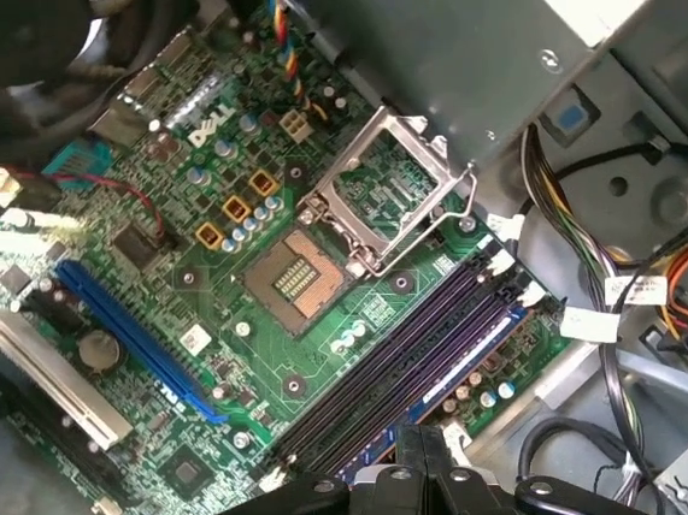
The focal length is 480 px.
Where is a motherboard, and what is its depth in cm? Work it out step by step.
Pixel: (212, 339)
Endpoints: (62, 473), (431, 140)
Size in the image = sqrt((431 - 62)^2 + (473 - 140)^2) = 497 px
Actual size ≈ 24.9 cm
Distance from the camera = focal length * actual size / size in the image = 480 * 24.9 / 497 = 24.0 cm
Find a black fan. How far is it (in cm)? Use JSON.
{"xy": [70, 53], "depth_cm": 15.6}
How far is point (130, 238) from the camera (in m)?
0.235
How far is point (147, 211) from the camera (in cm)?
23.6
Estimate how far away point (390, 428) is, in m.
0.219
